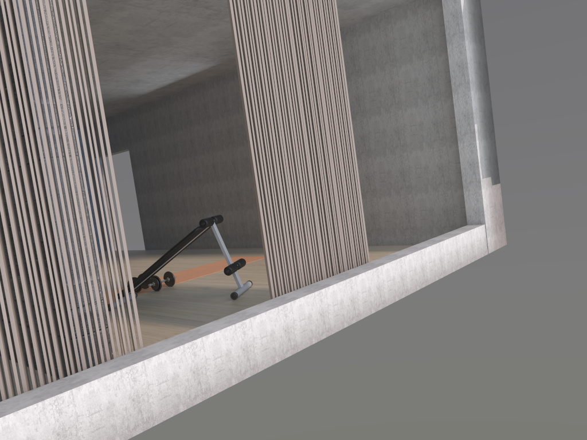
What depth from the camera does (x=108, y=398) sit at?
218cm

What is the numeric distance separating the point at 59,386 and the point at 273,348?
1.17 m

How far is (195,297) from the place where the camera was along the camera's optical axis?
4.89 metres

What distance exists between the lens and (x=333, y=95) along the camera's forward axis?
149 inches

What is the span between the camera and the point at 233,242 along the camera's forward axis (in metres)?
8.42

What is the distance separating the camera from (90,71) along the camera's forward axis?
241 cm

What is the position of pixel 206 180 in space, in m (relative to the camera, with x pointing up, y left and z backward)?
(0.67, 1.48, -8.64)

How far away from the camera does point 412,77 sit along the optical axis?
19.2ft

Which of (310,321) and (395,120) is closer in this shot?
(310,321)

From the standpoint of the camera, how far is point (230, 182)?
8.23 m

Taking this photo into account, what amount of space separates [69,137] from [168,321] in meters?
2.11

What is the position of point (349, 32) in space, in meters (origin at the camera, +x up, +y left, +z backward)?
(2.33, -0.69, -6.32)

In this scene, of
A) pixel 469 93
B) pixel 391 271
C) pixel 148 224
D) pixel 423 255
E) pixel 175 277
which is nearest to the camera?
pixel 391 271

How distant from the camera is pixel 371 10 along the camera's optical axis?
577 cm

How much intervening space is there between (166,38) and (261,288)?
3070 millimetres

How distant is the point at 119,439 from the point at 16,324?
660 millimetres

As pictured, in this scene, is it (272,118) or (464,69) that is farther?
(464,69)

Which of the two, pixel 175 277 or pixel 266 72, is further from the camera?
pixel 175 277

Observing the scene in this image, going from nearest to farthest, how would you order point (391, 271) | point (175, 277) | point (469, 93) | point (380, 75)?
point (391, 271) → point (469, 93) → point (175, 277) → point (380, 75)

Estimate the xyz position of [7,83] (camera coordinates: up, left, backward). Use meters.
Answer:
(0.58, 1.21, -2.15)

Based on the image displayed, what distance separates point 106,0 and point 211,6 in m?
0.99

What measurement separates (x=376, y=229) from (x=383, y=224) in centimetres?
13

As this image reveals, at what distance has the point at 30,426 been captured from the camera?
1950 millimetres
